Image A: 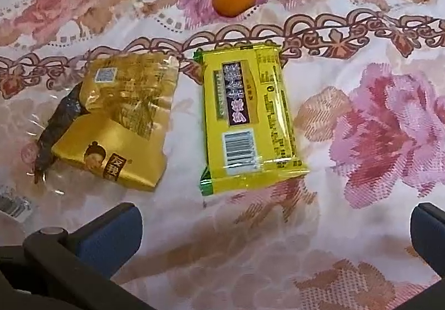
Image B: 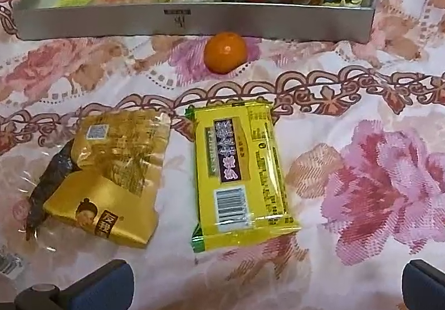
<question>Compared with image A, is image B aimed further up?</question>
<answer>yes</answer>
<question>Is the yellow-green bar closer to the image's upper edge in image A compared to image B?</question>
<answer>yes</answer>
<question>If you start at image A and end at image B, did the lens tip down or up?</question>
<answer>up</answer>
